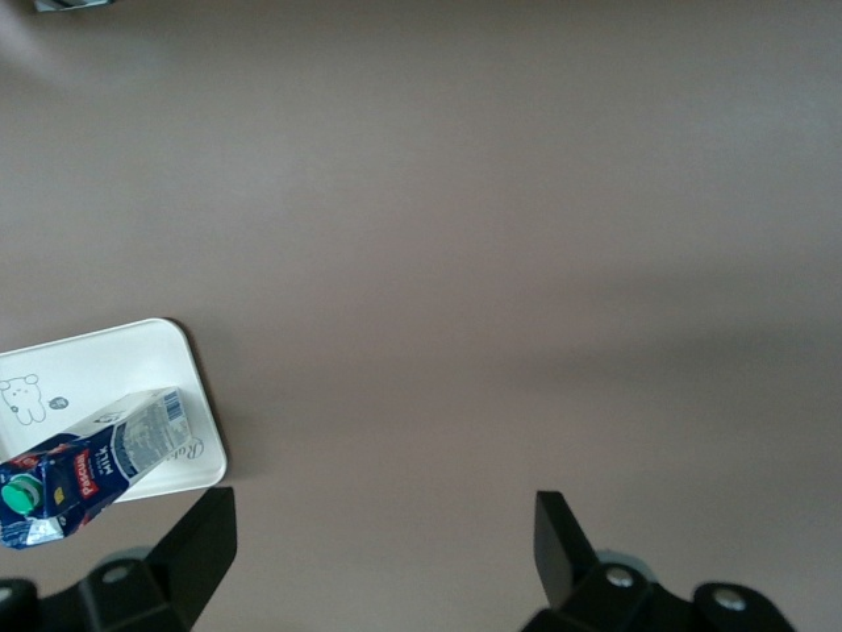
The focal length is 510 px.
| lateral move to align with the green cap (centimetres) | 33.4 to the left |
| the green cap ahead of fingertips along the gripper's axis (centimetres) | 26.2 |
